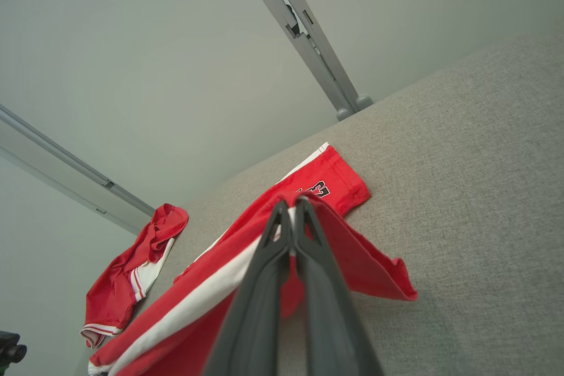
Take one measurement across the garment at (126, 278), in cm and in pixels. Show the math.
Actual span ~ 31.4 cm
Edge pixels: (86, 342), (172, 205)
Span in pixels = sqrt((172 - 86)**2 + (342 - 205)**2) = 162 px
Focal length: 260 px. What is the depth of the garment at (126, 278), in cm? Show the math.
Depth = focal length * actual span / span in pixels = 260 * 31.4 / 162 = 50.4 cm
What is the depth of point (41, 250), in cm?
74.5
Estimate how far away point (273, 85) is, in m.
0.629
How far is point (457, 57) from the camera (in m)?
0.533
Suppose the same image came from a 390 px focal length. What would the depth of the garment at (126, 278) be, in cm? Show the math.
Depth = focal length * actual span / span in pixels = 390 * 31.4 / 162 = 75.6 cm
